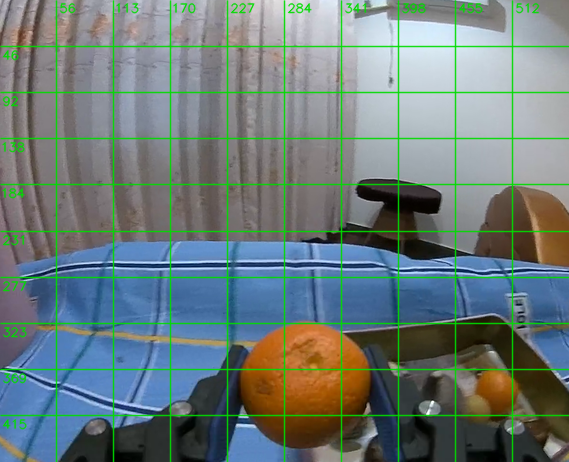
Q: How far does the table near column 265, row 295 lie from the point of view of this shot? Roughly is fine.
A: 0.27 metres
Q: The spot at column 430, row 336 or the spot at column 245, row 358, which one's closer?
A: the spot at column 245, row 358
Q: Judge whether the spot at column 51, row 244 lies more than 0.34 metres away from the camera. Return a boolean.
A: true
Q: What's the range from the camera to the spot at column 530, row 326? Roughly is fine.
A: 0.23 metres
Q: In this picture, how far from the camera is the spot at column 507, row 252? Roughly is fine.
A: 1.16 metres
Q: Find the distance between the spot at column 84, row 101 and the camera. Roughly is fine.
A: 0.73 metres
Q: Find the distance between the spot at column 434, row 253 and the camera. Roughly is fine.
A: 2.16 metres
